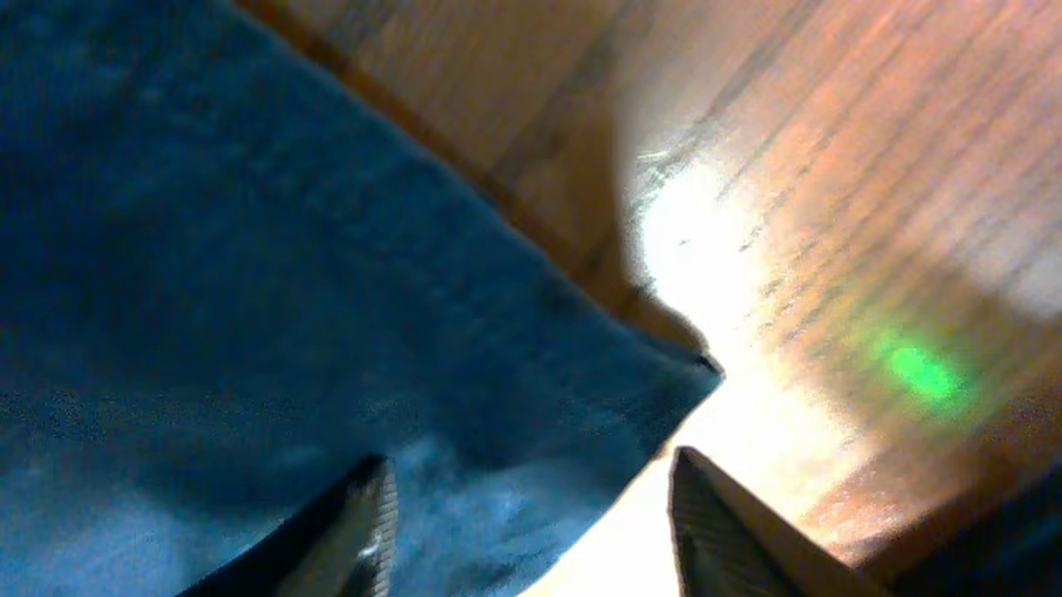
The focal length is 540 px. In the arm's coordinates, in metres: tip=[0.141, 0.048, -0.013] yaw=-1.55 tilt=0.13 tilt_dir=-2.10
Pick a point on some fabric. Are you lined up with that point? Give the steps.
Fabric: pixel (286, 312)
Going straight down, the gripper lands at: (524, 493)
Offset right in the picture ≈ -0.032 m
Offset up in the picture ≈ 0.040 m
Picture right, in the arm's axes = (cos(yaw), sin(yaw)) = (cos(-1.55), sin(-1.55)) = (0.021, -1.000)
Picture up, in the arm's axes = (-sin(yaw), cos(yaw)) = (1.000, 0.021)
Move = offset right × picture right + offset up × picture up = -0.032 × (0.021, -1.000) + 0.040 × (1.000, 0.021) = (0.039, 0.033) m
Goal = tip + move = (0.141, 0.048) + (0.039, 0.033) = (0.180, 0.081) m
Length of the move = √(0.039² + 0.033²) = 0.051 m
Lined up (within 0.02 m)? 0.051 ≥ 0.02, so no
